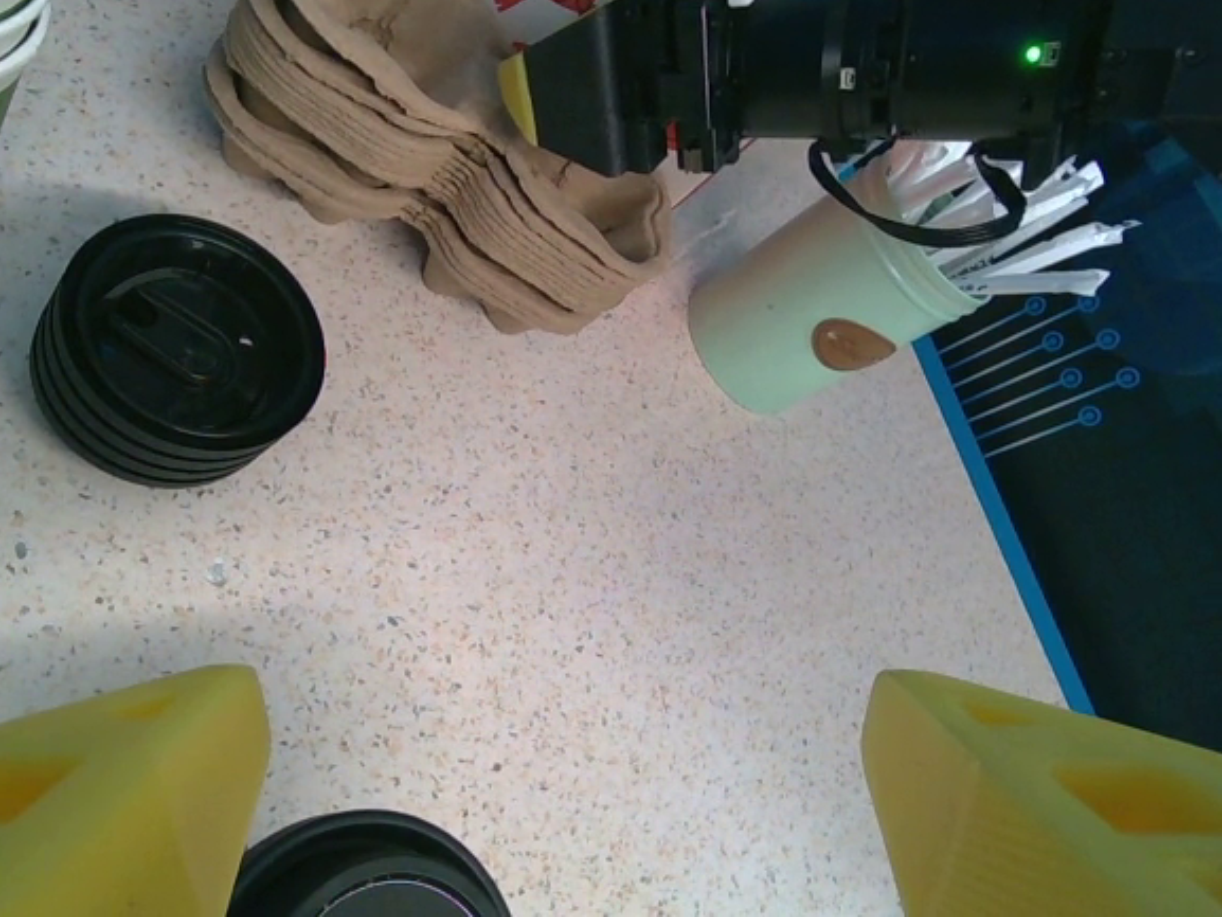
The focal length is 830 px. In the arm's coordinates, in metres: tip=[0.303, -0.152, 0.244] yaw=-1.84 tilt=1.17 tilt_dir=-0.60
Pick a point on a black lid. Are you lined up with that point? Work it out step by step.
Black lid: pixel (356, 862)
Where the gripper would land if lowered vertically: (103, 846)
Gap right in the picture: about 0.028 m
Gap up in the picture: about -0.009 m
Picture right, in the arm's axes = (cos(yaw), sin(yaw)) = (cos(-1.84), sin(-1.84)) = (-0.266, -0.964)
Picture up, in the arm's axes = (-sin(yaw), cos(yaw)) = (0.964, -0.266)
Move = gap right * picture right + gap up * picture up = 0.028 * (-0.266, -0.964) + (-0.009) * (0.964, -0.266) = (-0.016, -0.025) m
Target = tip + move = (0.303, -0.152) + (-0.016, -0.025) = (0.287, -0.177) m
Distance to move = sqrt((-0.016)^2 + (-0.025)^2) = 0.030 m
Lined up (within 0.02 m)? 0.030 >= 0.02, so no
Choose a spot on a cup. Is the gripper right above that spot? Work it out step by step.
Cup: pixel (822, 301)
Where the gripper would land if lowered vertically: (103, 846)
Gap right in the picture: about 0.286 m
Gap up in the picture: about 0.297 m
Picture right, in the arm's axes = (cos(yaw), sin(yaw)) = (cos(-1.84), sin(-1.84)) = (-0.266, -0.964)
Picture up, in the arm's axes = (-sin(yaw), cos(yaw)) = (0.964, -0.266)
Move = gap right * picture right + gap up * picture up = 0.286 * (-0.266, -0.964) + 0.297 * (0.964, -0.266) = (0.210, -0.355) m
Target = tip + move = (0.303, -0.152) + (0.210, -0.355) = (0.513, -0.507) m
Distance to move = sqrt(0.210^2 + (-0.355)^2) = 0.412 m
Lined up (within 0.02 m)? 0.412 >= 0.02, so no
